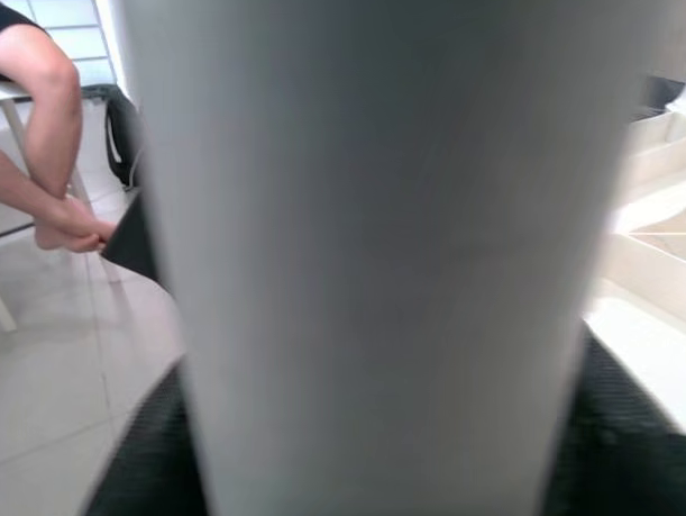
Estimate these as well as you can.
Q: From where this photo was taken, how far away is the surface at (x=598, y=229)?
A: approx. 5.7 cm
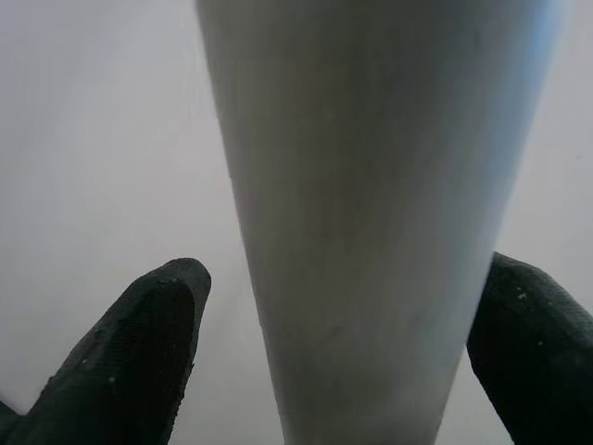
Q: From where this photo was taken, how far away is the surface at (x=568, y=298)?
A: approx. 7.2 cm
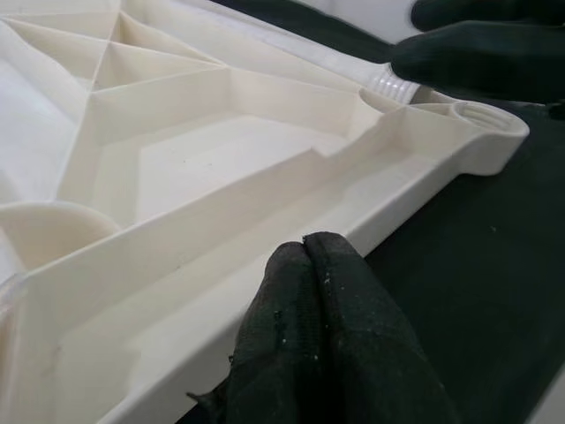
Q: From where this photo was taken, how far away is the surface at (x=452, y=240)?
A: approx. 20.8 cm
